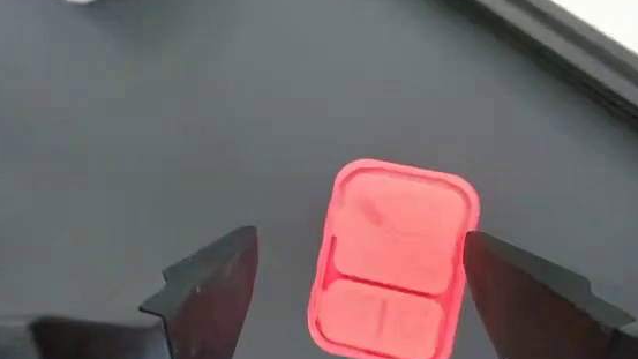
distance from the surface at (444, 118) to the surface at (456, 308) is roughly four inches
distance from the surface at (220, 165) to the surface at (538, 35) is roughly seven inches
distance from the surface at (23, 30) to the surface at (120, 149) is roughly four inches
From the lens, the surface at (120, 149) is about nine inches away.
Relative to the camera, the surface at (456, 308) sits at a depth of five inches.
